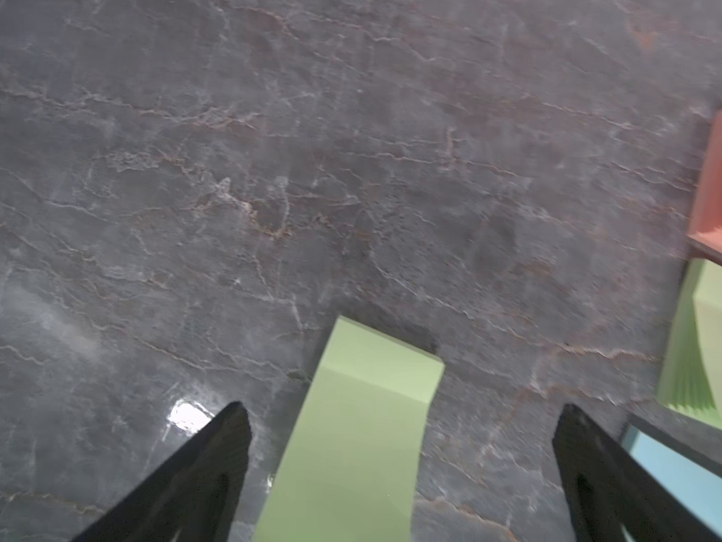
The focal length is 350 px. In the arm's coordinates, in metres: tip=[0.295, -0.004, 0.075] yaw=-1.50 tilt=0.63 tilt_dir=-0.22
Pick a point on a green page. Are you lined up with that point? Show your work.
Green page: pixel (342, 493)
Spot straight below the gripper: (370, 370)
Gap right in the picture ≈ -0.012 m
Gap up in the picture ≈ -0.033 m
Picture right, in the arm's axes = (cos(yaw), sin(yaw)) = (cos(-1.50), sin(-1.50)) = (0.071, -0.997)
Picture up, in the arm's axes = (-sin(yaw), cos(yaw)) = (0.997, 0.071)
Move = gap right × picture right + gap up × picture up = -0.012 × (0.071, -0.997) + (-0.033) × (0.997, 0.071) = (-0.034, 0.010) m
Target = tip + move = (0.295, -0.004) + (-0.034, 0.010) = (0.261, 0.006) m
Distance to move = √((-0.034)² + 0.010²) = 0.035 m
Lined up (within 0.02 m)? 0.035 ≥ 0.02, so no
